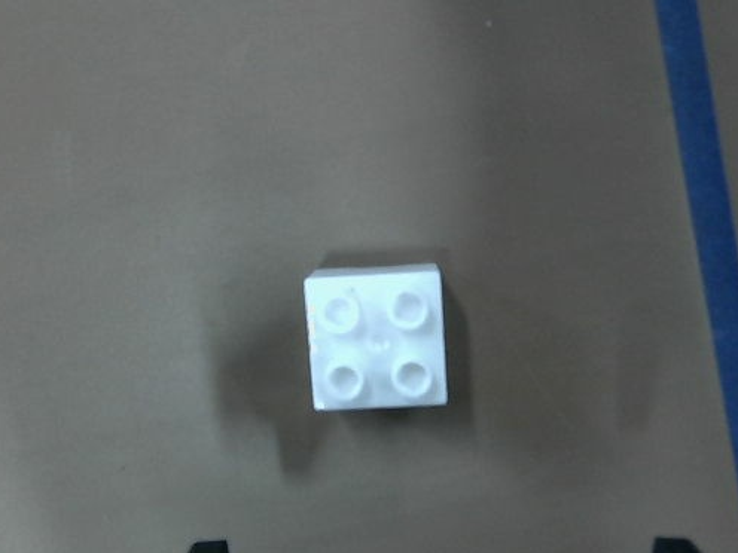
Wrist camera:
Prompt: Tell me the distance from the viewpoint to the point at (586, 454). No need to be exact.
Response: 18 centimeters

Prompt: Next, the distance between the point at (180, 143) and the point at (143, 37). No need to be exact.
Response: 3 centimeters

Prompt: Taking depth into account, what's the distance between the point at (711, 344) and the point at (575, 254)? No need to be exact.
Response: 4 centimeters

Prompt: Please verify whether the lens is less than 11 centimeters from the point at (180, 143).
Response: no

